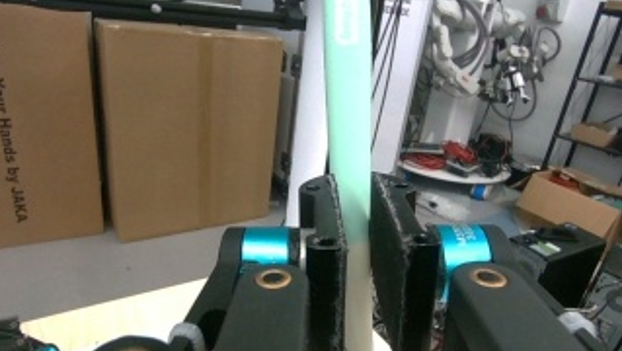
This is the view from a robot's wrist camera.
Is the spot at <51, 43> nearer the camera than the spot at <422, 94> is?
A: Yes
B: No
A

Could you estimate how far the spot at <431, 36> is from the camera?
A: 2.69 meters
B: 1.75 meters
A

Tell me how far into the scene the spot at <180, 291> sits, measured from the camera.
A: 1.56 meters
B: 0.63 meters
C: 0.99 meters
D: 2.45 meters
B

How much distance separates the camera from the spot at <533, 80>?
A: 1.32 meters
B: 2.96 meters
C: 1.97 meters
D: 0.88 meters
B

